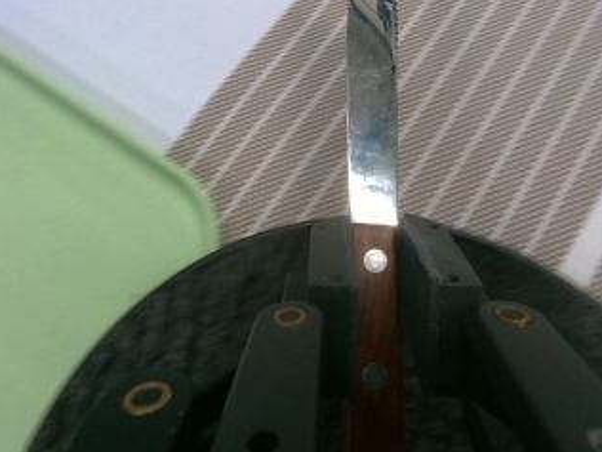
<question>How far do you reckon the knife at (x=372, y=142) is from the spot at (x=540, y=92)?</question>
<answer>The straight-line distance between the knife at (x=372, y=142) and the spot at (x=540, y=92) is 10.4 cm.</answer>
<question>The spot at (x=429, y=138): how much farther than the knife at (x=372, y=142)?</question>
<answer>Measured from the camera, the spot at (x=429, y=138) sits behind the knife at (x=372, y=142) by 6.0 cm.</answer>
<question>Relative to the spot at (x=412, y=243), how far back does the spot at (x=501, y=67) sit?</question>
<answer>Seen from the camera, the spot at (x=501, y=67) lies further off than the spot at (x=412, y=243) by about 7.7 cm.</answer>
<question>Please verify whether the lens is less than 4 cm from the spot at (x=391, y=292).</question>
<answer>no</answer>
